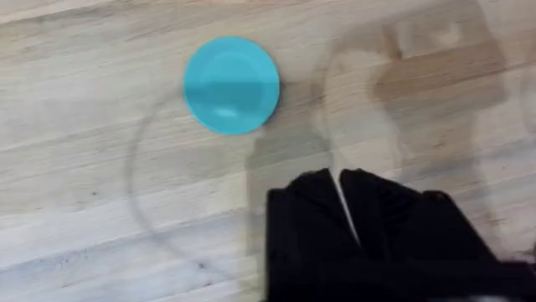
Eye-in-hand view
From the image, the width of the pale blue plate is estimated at 115 mm.
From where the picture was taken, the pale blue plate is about 370 mm away.
